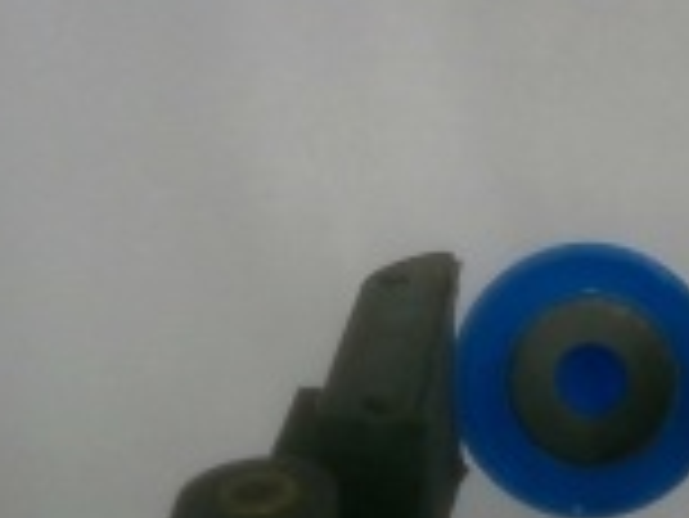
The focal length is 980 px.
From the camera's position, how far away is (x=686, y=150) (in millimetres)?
147

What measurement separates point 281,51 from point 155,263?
0.126 feet

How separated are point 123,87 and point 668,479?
10.8cm

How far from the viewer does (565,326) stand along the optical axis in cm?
8.5

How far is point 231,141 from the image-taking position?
0.507ft

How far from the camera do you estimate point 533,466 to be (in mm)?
86

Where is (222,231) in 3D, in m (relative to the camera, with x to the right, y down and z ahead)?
(-0.018, -0.004, 0.151)

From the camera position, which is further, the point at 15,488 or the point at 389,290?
the point at 15,488

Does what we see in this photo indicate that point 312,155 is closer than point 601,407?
No

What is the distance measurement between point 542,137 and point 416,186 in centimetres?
2.1

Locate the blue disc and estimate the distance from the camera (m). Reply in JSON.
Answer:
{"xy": [587, 380], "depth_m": 0.085}

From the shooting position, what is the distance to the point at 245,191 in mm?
152

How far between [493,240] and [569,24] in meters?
0.038

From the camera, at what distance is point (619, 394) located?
8.5 centimetres

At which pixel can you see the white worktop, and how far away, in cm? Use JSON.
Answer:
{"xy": [222, 20], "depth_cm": 16.0}

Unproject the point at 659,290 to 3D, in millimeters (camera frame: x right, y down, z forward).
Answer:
(28, 3, 84)

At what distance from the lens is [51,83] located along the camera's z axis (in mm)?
160

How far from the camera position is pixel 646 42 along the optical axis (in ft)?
0.499
